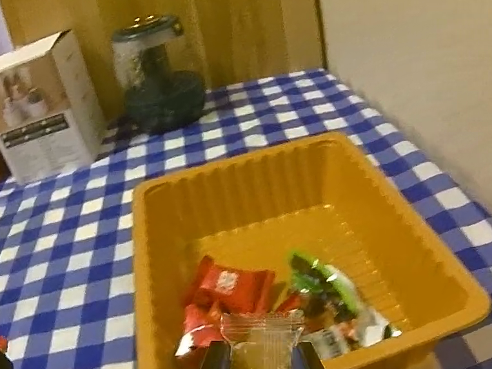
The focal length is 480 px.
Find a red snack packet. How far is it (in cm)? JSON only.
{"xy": [241, 291], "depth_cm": 37.8}
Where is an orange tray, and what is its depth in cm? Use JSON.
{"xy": [313, 195], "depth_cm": 48.3}
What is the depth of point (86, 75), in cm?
70.3
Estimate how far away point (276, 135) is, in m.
0.64
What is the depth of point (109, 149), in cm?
70.2
